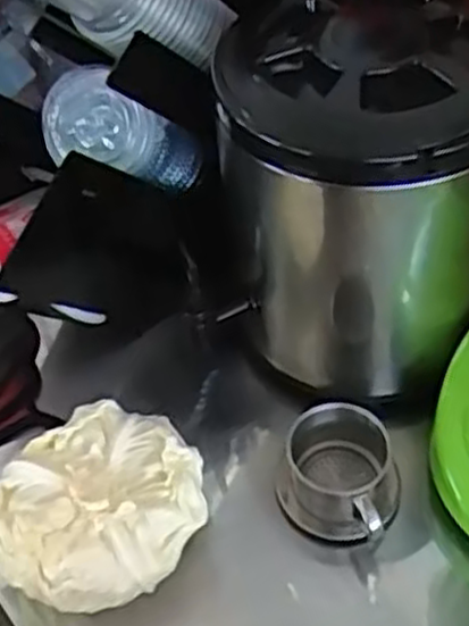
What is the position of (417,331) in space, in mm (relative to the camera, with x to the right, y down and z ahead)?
(143, 13, 677)

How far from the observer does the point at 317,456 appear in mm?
685

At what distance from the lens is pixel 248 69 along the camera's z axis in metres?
0.609

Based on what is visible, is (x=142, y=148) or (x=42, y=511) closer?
(x=42, y=511)

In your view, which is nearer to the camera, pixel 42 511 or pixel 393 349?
pixel 42 511

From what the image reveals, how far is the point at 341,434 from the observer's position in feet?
2.187

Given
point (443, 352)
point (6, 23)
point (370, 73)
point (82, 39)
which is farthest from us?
point (6, 23)

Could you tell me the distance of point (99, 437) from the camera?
2.065 feet

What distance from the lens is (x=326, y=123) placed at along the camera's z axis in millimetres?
541

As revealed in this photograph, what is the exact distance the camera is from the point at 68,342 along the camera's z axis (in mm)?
782

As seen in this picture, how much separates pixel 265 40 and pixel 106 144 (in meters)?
0.151

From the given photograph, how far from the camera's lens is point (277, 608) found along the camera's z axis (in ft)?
2.028

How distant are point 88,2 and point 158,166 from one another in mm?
140

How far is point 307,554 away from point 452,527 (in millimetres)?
112

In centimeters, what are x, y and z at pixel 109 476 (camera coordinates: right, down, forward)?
(-8.7, 11.3, 60.7)

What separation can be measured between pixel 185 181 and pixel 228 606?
0.328 meters

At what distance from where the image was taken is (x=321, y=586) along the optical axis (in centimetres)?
62.9

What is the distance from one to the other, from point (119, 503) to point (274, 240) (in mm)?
230

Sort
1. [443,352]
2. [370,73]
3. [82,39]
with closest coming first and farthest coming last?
[370,73] → [82,39] → [443,352]

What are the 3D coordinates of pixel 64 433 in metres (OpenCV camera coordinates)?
(-0.124, 0.087, 0.632)

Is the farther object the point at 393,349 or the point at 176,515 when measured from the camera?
the point at 393,349

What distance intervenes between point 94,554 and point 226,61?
1.159 feet

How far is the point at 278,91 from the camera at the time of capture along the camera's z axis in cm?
63.2
